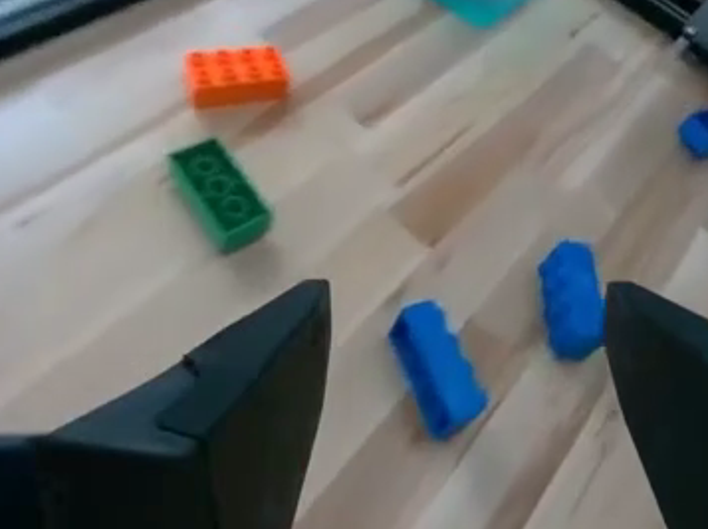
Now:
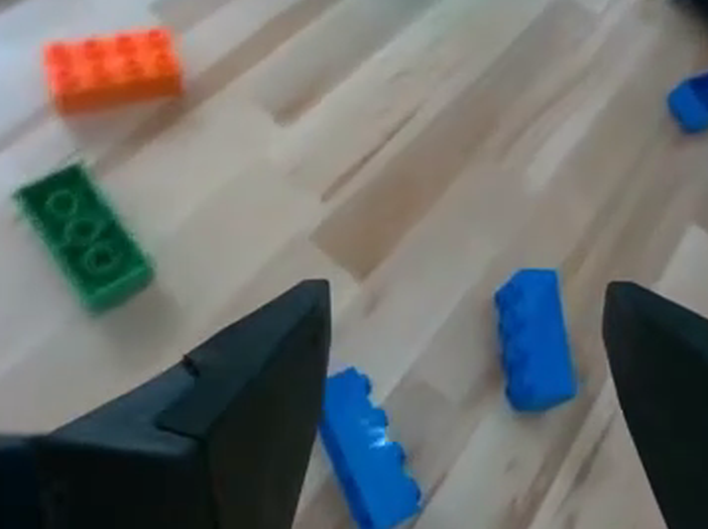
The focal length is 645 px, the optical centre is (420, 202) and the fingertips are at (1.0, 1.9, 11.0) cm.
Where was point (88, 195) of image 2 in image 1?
[223, 160]
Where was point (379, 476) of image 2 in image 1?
[454, 383]
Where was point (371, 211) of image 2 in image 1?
[437, 195]
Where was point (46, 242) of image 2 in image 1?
[192, 192]
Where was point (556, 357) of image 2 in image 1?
[592, 308]
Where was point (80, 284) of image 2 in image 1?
[218, 224]
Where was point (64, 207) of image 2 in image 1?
[206, 167]
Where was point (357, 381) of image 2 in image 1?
[437, 312]
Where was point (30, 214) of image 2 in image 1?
[179, 171]
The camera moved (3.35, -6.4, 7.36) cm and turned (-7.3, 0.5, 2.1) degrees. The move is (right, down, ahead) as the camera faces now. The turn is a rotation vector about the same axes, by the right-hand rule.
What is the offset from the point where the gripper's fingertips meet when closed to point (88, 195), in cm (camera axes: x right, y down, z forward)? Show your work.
Match in image 1: (223, 160)
Lens distortion: small
Corrected for the turn = (223, 160) rotated by (7.3, -0.5, -2.1) degrees = (211, 84)
Shift in x = 211 - 88 = 123 px
Pixels from centre = 211 - 420 = -209 px
Depth = (focal length * move right - pixels from centre * move ahead) / shift = (645 * 3.35 - (-209) * 7.36) / 123 = (2160.75 - (-1538.24)) / 123 = 3698.99 / 123 = 30.1 cm
Right of the camera = (x - centre x) * depth / focal length = (88 - 420) * 30.1 / 645 = -15.5 cm
Down from the camera = (y - centre y) * depth / focal length = (195 - 202) * 30.1 / 645 = -0.3 cm
Offset = (right, down, depth) - fingertips = (-15.5, -0.3, 30.1) - (1.0, 1.9, 11.0) = (-16.5, -2.2, 19.1) cm
If I closed now, would that point be between the fingertips? no
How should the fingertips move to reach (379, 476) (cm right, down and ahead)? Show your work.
Match in image 1: (454, 383)
Lens distortion: small
Corrected for the turn = (454, 383) rotated by (7.3, -0.5, -2.1) degrees = (452, 296)
Shift in y = 296 - 476 = -180 px
Pixels from centre = 296 - 202 = 94 px
Depth = (focal length * move down - pixels from centre * move ahead) / shift = (645 * (-6.4) - 94 * 7.36) / (-180) = (-4128 - 691.84) / (-180) = -4819.84 / (-180) = 26.8 cm
Right of the camera = (x - centre x) * depth / focal length = (379 - 420) * 26.8 / 645 = -1.7 cm
Down from the camera = (y - centre y) * depth / focal length = (476 - 202) * 26.8 / 645 = 11.4 cm
Offset = (right, down, depth) - fingertips = (-1.7, 11.4, 26.8) - (1.0, 1.9, 11.0) = (-2.7, 9.5, 15.8) cm
If I closed now, would that point be between the fingertips? no
